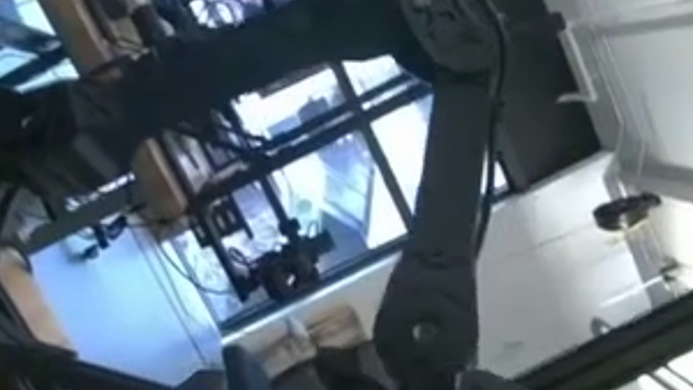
Prompt: how far is it the surface at column 393, row 312 to the surface at column 477, row 93
[millimeters] Return JSON.
Response: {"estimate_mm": 149}

Prompt: Compute the depth of the surface at column 585, row 305 in camera coordinates. [millimeters] Return JSON.
Response: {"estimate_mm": 4910}

Prompt: the depth at the surface at column 493, row 26 (millimeters)? Return JSON.
Response: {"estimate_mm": 491}

Prompt: Say how far the surface at column 553, row 135 is from the surface at column 215, row 51. [millimeters] Return JSON.
Response: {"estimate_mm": 4847}

